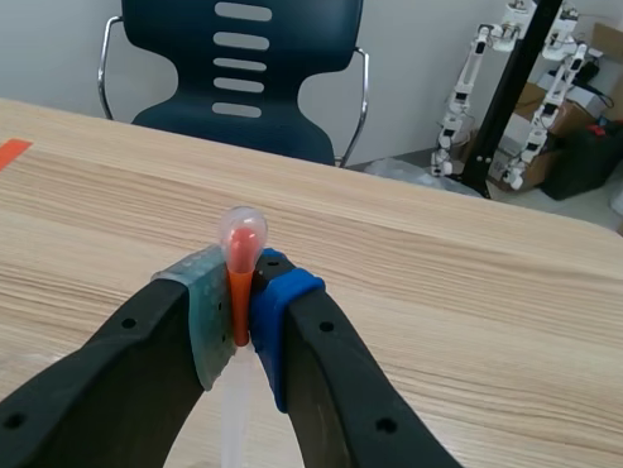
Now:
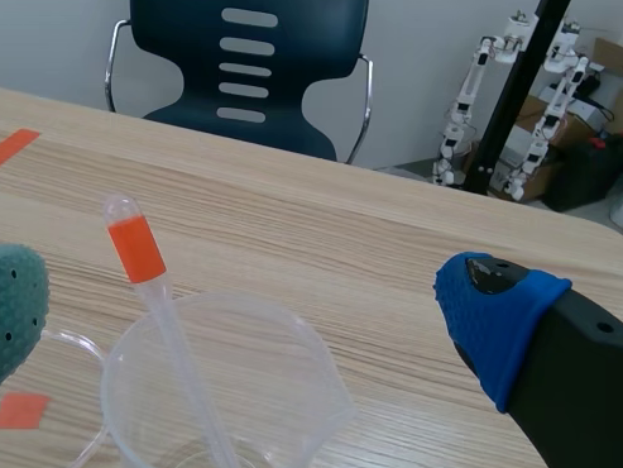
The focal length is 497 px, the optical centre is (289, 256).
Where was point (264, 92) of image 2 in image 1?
[260, 87]
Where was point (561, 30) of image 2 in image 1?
[560, 17]
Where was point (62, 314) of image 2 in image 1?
[55, 335]
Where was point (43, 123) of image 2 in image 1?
[33, 132]
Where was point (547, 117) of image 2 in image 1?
[546, 105]
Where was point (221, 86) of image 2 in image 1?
[216, 81]
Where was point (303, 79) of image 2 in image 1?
[299, 72]
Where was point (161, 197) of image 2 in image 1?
[154, 209]
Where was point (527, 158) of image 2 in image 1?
[526, 147]
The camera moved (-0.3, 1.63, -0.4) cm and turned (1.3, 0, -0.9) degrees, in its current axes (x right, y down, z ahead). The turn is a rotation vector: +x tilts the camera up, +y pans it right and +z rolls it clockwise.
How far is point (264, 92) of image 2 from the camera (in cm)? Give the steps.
Match in image 1: (260, 87)
Lens distortion: small
With the camera's turn undone = (260, 87) rotated by (-1.3, 0, 0.9) degrees = (263, 99)
Parallax in y = 99 - 92 = 7 px, too small to triangulate
Depth by eye ≈ 110.3 cm
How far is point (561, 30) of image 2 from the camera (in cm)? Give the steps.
Match in image 1: (560, 17)
Lens distortion: small
With the camera's turn undone = (560, 17) rotated by (-1.3, 0, 0.9) degrees = (561, 35)
Parallax in y = 35 - 30 = 5 px, too small to triangulate
Depth by eye ≈ 140.3 cm
